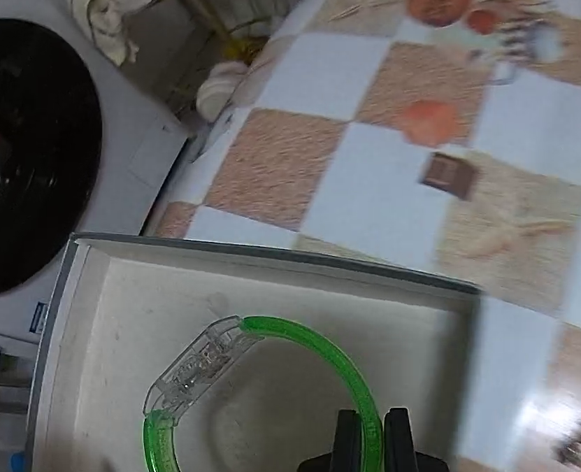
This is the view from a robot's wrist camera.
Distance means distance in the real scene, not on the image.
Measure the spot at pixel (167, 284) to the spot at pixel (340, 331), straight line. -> 9.9 centimeters
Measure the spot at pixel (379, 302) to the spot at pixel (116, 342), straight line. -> 14.8 centimeters
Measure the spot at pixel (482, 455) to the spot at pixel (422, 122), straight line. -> 15.9 centimeters
